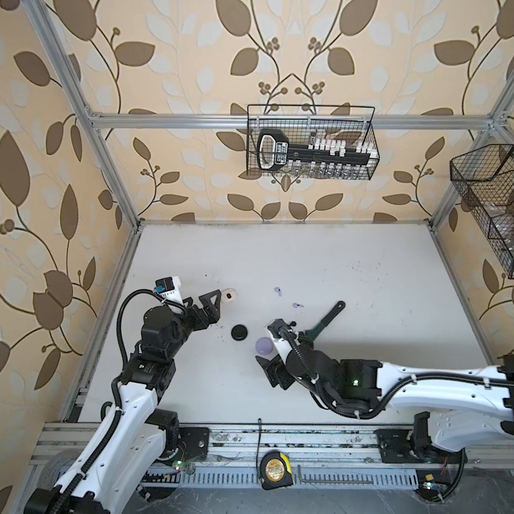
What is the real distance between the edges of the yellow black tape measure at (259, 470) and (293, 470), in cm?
7.4
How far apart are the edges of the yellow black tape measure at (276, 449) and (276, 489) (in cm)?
7.4
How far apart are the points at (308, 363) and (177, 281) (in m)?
0.348
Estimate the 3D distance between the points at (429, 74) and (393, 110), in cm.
11.7
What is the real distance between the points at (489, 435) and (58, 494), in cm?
64.5
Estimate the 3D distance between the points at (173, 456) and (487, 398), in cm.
65.2
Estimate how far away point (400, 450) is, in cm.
73.6
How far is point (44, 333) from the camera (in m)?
0.781
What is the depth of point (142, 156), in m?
1.045
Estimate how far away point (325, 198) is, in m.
1.176
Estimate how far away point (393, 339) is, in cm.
92.5
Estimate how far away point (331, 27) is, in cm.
76.7
